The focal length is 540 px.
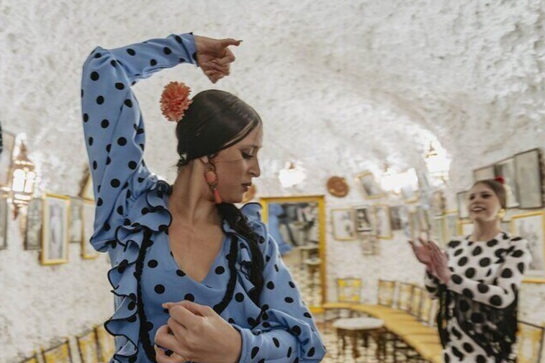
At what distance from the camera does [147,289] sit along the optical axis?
69 cm

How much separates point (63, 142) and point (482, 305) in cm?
191

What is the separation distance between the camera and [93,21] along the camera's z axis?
211 centimetres

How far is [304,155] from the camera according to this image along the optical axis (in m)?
5.05

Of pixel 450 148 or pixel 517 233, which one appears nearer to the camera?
pixel 517 233

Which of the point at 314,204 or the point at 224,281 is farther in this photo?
the point at 314,204

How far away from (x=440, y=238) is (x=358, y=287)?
159 centimetres

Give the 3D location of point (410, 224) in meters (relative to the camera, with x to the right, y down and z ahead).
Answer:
(1.08, 0.34, 4.25)

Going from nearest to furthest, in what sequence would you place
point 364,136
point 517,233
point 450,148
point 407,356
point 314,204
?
point 517,233 → point 450,148 → point 407,356 → point 364,136 → point 314,204

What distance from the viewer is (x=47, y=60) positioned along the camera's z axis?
6.80 feet

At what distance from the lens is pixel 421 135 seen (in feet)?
11.9

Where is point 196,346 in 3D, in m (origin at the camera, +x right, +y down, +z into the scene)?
(-0.08, 0.17, 0.57)

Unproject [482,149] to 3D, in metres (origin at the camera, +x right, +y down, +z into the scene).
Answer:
(1.09, -0.17, 2.82)

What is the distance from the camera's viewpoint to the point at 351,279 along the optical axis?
16.6 ft

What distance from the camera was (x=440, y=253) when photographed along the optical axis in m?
1.83

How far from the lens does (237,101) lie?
748 mm

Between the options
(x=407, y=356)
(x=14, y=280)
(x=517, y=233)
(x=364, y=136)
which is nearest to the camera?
(x=14, y=280)

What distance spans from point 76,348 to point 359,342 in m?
2.45

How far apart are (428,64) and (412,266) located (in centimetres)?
209

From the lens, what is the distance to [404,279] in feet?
14.6

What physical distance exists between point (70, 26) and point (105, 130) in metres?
1.52

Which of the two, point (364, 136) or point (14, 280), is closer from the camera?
point (14, 280)

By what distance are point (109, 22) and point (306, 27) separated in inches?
38.9
